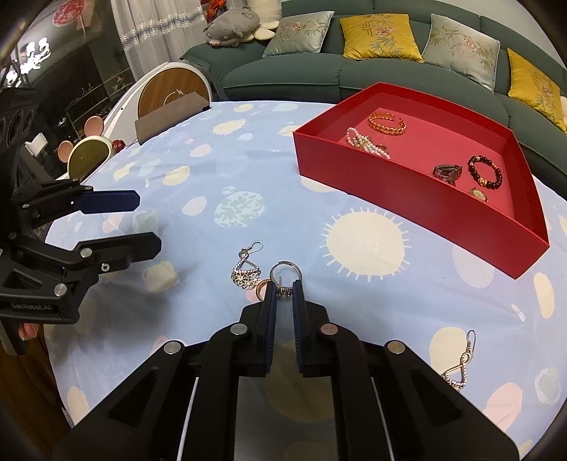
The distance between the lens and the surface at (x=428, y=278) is 5 inches.
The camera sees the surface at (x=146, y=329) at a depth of 5 inches.
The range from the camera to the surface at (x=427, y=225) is 6 inches.
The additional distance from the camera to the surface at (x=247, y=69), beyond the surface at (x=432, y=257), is 31 inches.
